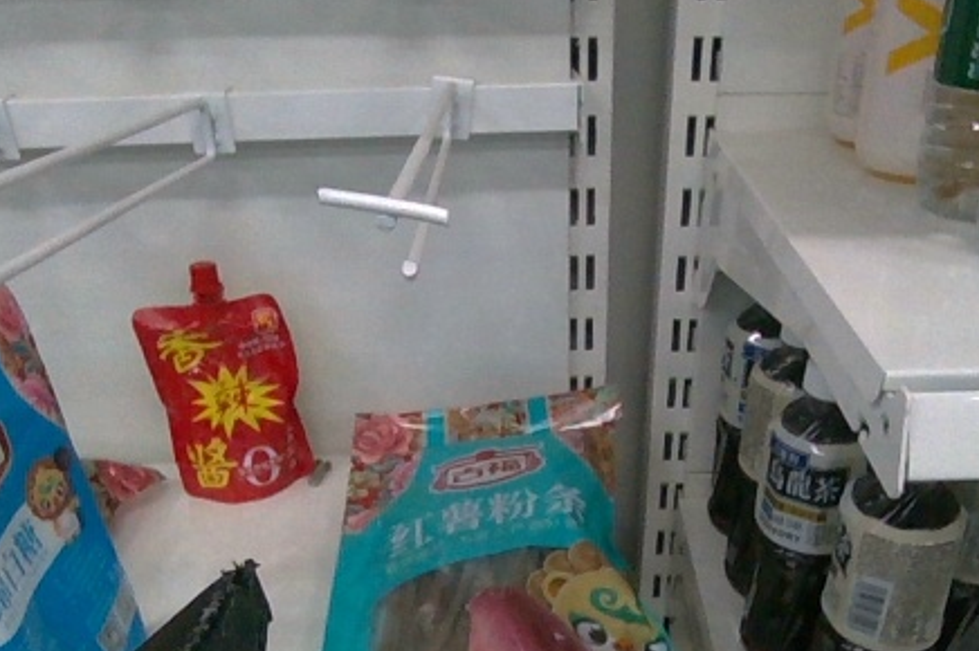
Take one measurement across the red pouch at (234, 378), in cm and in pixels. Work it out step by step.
Physical size: about 9.1 cm
Endpoints: (163, 400), (294, 360)
Size in pixels = sqrt((294 - 163)^2 + (400 - 360)^2) = 137 px
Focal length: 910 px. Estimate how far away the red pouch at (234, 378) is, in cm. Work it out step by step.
Depth = focal length * physical size / size in pixels = 910 * 9.1 / 137 = 60.4 cm
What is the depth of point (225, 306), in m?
0.591
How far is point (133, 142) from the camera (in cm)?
55.4
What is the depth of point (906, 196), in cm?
46.6
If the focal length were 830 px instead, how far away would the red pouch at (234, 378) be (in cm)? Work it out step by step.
Depth = focal length * physical size / size in pixels = 830 * 9.1 / 137 = 55.1 cm
